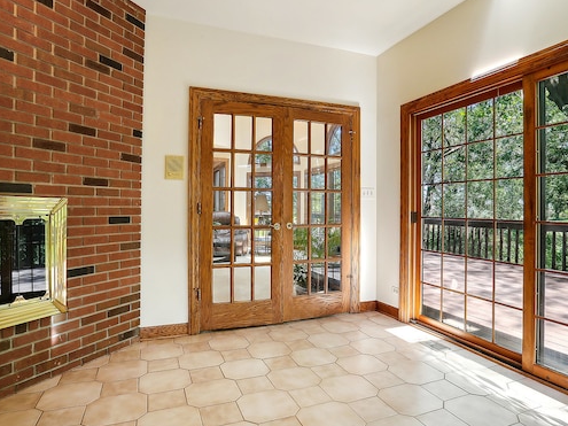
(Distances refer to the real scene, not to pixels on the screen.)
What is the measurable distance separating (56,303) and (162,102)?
1.80 m

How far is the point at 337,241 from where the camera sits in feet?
12.7

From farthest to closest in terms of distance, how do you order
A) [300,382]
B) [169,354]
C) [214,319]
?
[214,319] → [169,354] → [300,382]

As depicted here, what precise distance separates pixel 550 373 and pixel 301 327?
1984mm

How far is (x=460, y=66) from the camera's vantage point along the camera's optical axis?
2.95 m

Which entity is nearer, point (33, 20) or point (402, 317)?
point (33, 20)

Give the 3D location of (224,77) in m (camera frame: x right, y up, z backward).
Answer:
(-0.55, 1.26, -3.43)

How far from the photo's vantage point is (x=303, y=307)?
12.1 ft

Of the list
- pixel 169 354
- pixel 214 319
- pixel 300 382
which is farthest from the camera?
pixel 214 319

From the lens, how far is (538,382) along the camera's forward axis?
2.30m

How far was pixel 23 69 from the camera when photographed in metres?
2.37

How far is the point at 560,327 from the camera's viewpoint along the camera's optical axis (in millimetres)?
2933

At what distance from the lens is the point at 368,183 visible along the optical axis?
13.0ft

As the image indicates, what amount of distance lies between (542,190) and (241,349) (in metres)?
2.54

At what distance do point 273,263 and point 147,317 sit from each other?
1223 mm

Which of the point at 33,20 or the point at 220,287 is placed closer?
the point at 33,20

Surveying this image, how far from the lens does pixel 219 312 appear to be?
3394 millimetres

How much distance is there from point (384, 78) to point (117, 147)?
8.99 ft

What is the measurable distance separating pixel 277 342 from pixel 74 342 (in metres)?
1.52

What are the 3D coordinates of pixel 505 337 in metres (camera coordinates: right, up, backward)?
(1.84, -1.03, -2.89)

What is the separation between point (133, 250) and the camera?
3.11 metres

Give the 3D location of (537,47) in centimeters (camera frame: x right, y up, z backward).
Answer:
(171, 111, -237)
